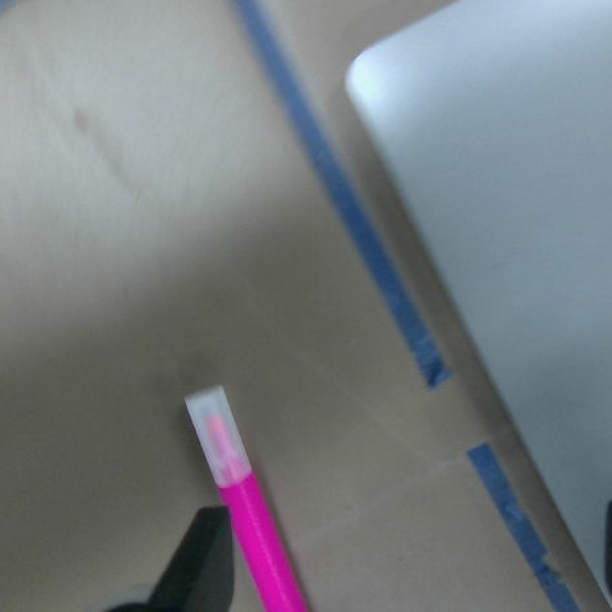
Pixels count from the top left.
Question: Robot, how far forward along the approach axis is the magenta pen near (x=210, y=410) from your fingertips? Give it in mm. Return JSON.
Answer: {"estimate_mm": 85}

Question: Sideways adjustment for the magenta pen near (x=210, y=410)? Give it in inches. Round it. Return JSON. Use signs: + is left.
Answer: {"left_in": 3}

